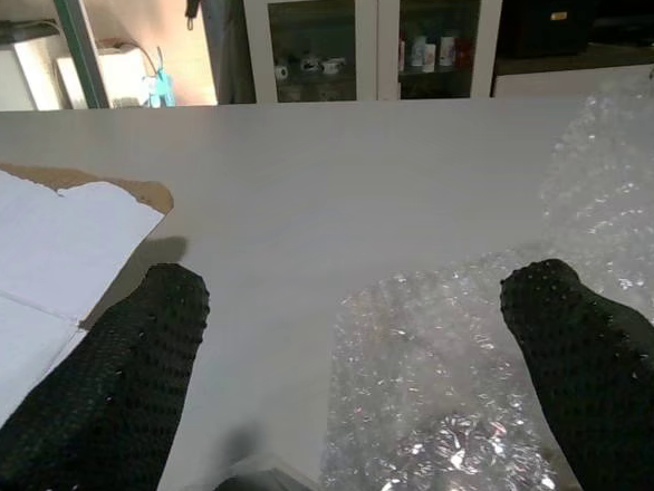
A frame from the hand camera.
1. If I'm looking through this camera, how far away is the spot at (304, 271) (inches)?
9.5 in
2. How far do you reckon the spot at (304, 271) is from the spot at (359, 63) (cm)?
103.6 cm
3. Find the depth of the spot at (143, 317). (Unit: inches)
2.9 in
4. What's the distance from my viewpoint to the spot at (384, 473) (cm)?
11.4 cm
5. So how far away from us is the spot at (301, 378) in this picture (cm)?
17.6 cm
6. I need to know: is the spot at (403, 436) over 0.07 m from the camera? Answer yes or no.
yes
